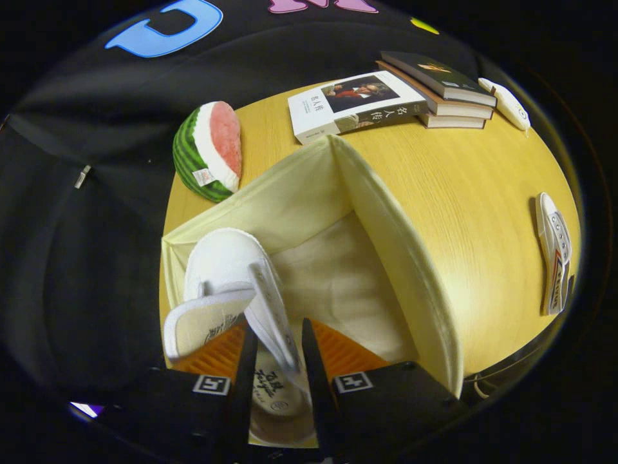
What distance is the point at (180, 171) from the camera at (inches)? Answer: I'd say 14.7 inches.
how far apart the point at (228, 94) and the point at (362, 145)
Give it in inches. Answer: Straight line: 19.4 inches.
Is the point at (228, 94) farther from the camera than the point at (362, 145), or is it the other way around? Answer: The point at (228, 94) is the more distant one.
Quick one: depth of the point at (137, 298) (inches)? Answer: I'd estimate 23.2 inches.
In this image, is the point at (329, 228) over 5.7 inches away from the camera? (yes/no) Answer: Yes
